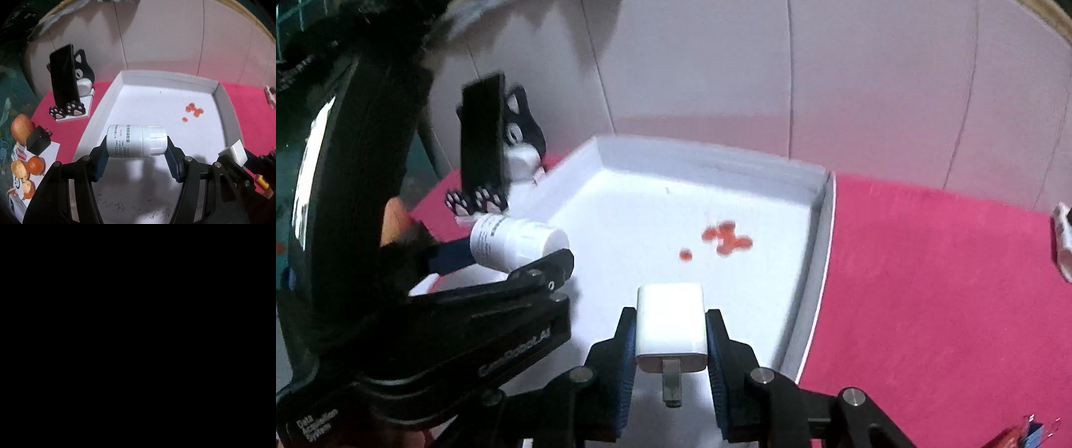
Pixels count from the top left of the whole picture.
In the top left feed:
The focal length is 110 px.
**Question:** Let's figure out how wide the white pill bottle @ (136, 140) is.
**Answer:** 33mm

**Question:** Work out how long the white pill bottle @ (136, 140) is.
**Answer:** 57mm

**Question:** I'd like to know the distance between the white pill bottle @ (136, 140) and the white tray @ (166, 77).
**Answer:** 185mm

